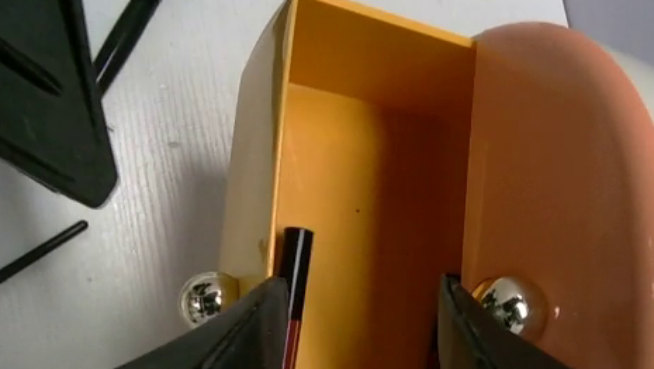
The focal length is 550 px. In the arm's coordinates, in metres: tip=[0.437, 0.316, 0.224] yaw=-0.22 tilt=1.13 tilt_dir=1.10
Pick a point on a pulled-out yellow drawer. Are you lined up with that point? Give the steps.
Pulled-out yellow drawer: at (356, 38)
Where the gripper would land, going straight down: (214, 310)
Offset right in the picture: about 0.017 m
Offset up in the picture: about 0.100 m
Picture right, in the arm's axes = (cos(yaw), sin(yaw)) = (cos(-0.22), sin(-0.22)) = (0.976, -0.218)
Picture up, in the arm's axes = (-sin(yaw), cos(yaw)) = (0.218, 0.976)
Move = offset right * picture right + offset up * picture up = 0.017 * (0.976, -0.218) + 0.100 * (0.218, 0.976) = (0.038, 0.094) m
Goal = tip + move = (0.437, 0.316) + (0.038, 0.094) = (0.475, 0.410) m
Distance to move = sqrt(0.038^2 + 0.094^2) = 0.101 m
Lined up (within 0.02 m)? 0.101 >= 0.02, so no
